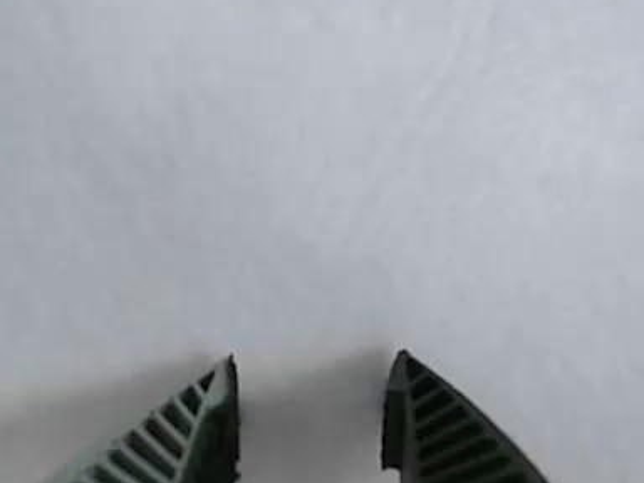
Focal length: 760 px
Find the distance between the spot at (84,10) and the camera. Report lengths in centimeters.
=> 12.4
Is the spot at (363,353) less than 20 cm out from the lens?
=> yep
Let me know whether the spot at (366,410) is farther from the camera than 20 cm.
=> nope
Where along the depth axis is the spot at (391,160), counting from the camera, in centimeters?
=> 13.1
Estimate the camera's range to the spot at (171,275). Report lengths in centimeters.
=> 12.3
